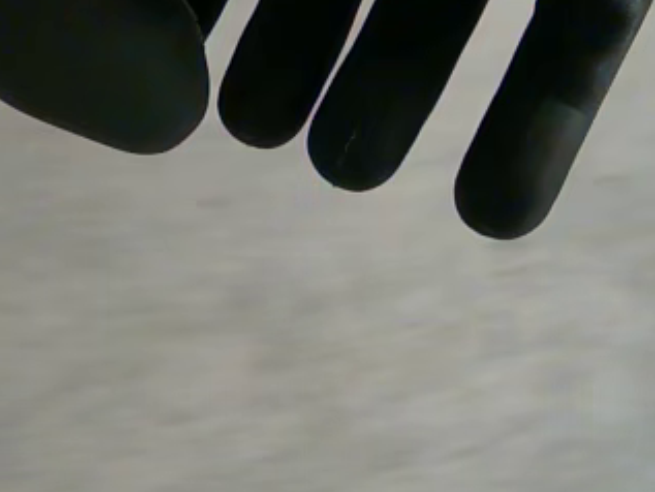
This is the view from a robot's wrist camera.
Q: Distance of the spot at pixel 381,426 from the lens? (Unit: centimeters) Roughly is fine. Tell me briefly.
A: The range from the camera to the spot at pixel 381,426 is 64cm.
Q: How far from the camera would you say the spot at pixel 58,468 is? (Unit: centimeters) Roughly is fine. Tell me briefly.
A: In this image, the depth of the spot at pixel 58,468 is roughly 52cm.
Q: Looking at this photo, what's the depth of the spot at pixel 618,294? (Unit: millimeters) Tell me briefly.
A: From where the picture was taken, the spot at pixel 618,294 is about 767mm away.
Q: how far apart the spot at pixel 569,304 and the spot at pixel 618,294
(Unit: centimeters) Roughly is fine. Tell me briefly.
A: From the spot at pixel 569,304 to the spot at pixel 618,294 it is 6cm.
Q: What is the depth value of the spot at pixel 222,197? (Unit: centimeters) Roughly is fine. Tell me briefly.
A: The z-distance from the camera to the spot at pixel 222,197 is 57cm.
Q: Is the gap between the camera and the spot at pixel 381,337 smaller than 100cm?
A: yes
